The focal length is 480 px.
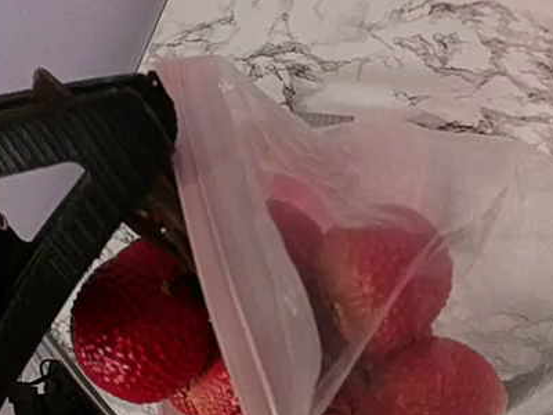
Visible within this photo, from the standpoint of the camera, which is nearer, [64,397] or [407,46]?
[407,46]

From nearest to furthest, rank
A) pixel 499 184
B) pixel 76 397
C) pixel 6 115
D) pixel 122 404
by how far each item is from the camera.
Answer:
1. pixel 6 115
2. pixel 499 184
3. pixel 122 404
4. pixel 76 397

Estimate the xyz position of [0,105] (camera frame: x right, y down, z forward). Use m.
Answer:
(-0.050, -0.019, 0.076)

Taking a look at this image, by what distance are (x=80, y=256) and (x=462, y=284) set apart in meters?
0.295

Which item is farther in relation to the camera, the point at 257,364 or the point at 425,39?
the point at 425,39

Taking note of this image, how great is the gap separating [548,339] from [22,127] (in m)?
0.338

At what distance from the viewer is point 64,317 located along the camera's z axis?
68.6 cm

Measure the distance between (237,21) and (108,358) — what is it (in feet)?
1.775

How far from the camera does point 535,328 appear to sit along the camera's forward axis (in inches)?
11.78

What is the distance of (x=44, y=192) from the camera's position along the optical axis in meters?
0.687

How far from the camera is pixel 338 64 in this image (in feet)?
1.544

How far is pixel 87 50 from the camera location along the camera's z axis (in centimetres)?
68.8

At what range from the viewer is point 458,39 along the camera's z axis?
39.6 centimetres

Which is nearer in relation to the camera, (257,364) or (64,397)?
(257,364)

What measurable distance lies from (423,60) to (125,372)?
1.297ft

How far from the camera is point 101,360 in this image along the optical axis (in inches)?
4.14

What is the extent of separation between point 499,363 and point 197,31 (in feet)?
1.773

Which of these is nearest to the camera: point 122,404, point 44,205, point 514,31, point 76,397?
point 514,31

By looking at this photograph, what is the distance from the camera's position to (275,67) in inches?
20.46

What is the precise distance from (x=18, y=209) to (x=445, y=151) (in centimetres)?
61.4

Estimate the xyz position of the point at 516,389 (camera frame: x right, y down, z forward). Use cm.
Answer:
(16.5, 12.3, 28.2)

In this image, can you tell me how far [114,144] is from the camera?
8.2 cm

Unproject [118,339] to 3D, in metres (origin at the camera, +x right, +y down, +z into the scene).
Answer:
(-0.037, 0.031, 0.104)
